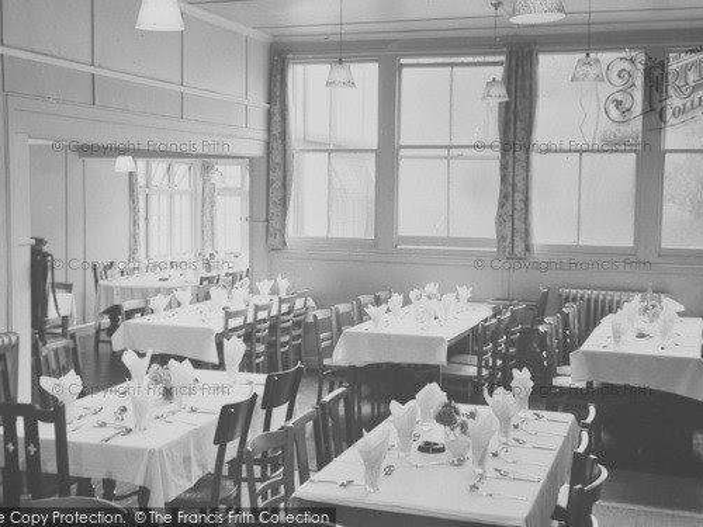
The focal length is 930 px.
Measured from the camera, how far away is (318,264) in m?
11.6

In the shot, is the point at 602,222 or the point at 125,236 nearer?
the point at 602,222

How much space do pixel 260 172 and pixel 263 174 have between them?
5cm

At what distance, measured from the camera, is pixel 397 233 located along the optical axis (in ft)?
37.6

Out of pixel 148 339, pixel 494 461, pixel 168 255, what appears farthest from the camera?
pixel 168 255

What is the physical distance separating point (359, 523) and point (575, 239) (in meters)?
7.60

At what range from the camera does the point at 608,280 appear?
10.6 meters

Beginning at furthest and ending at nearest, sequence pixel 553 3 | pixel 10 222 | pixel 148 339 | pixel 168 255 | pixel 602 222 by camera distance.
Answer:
pixel 168 255 → pixel 602 222 → pixel 148 339 → pixel 10 222 → pixel 553 3

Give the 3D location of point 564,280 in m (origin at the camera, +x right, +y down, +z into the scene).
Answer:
(2.50, 0.20, 10.80)

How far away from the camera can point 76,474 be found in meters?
4.82

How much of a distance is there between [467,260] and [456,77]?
2218 mm

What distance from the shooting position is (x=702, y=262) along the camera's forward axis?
33.7 ft

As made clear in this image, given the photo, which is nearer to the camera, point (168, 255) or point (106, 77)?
point (106, 77)

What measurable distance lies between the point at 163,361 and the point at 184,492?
13.9 feet

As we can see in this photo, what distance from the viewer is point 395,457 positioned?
176 inches

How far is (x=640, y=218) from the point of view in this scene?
10.5 meters

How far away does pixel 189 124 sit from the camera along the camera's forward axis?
9711 millimetres

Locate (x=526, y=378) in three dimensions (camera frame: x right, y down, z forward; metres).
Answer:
(1.01, 0.67, 5.33)

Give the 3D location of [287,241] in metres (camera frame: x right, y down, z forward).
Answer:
(-0.81, -0.29, 11.76)

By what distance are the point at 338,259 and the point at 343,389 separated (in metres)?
6.67

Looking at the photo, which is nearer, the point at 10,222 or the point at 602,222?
the point at 10,222

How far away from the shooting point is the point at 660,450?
7701mm

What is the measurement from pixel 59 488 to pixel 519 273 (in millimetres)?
7213
